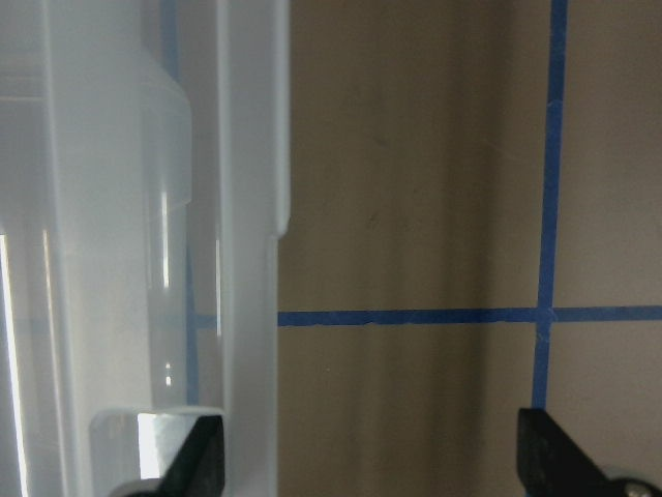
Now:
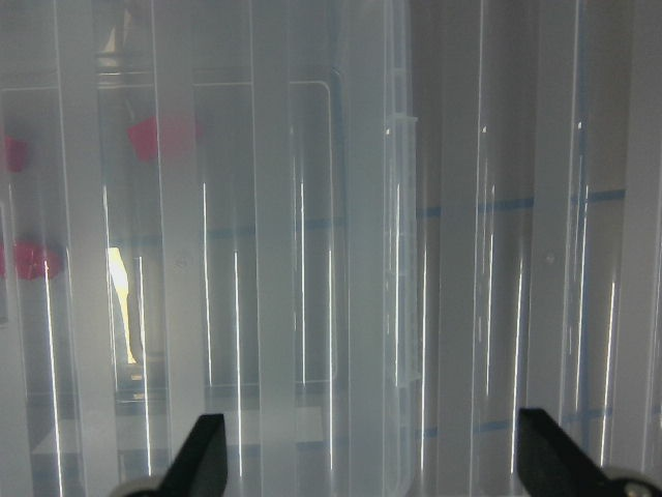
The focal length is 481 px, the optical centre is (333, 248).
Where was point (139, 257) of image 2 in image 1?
out of view
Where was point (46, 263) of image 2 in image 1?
out of view
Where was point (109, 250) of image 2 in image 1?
out of view
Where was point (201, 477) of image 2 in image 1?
on the gripper
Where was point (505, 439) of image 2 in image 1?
out of view
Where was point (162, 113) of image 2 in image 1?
out of view
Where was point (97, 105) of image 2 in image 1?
out of view
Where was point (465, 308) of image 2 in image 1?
out of view
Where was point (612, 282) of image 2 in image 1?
out of view
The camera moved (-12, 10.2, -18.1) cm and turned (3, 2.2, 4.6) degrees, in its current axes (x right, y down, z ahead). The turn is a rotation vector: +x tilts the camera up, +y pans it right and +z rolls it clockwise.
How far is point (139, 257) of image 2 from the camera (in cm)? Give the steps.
In image 1: out of view, so can't triangulate
Depth by eye ≈ 31.5 cm
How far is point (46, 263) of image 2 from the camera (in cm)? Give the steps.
In image 1: out of view, so can't triangulate
Depth by eye ≈ 31.3 cm
